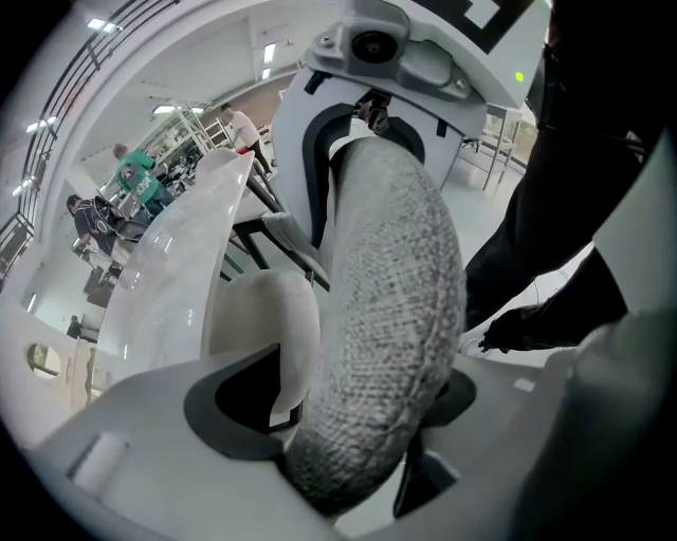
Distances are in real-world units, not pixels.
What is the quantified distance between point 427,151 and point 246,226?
43.8 centimetres

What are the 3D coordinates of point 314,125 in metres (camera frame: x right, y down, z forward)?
(-0.012, -0.095, 0.084)

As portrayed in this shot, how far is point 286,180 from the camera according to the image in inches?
4.04

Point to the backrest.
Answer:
(391,318)

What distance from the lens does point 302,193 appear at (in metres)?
0.11

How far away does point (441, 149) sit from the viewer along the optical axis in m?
0.09

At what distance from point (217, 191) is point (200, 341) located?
0.37 metres

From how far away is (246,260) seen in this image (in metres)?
1.26

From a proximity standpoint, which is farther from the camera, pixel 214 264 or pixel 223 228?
pixel 223 228

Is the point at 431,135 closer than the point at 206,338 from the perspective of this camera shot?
Yes

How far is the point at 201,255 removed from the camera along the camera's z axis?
0.576 ft

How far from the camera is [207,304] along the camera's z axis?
13.2 centimetres

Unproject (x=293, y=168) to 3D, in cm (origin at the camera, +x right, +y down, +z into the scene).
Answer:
(-2.8, -7.1, 9.9)

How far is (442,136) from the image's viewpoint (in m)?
0.08

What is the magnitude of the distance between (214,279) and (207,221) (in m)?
0.15

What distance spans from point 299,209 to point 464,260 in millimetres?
1118

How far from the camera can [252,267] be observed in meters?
1.20
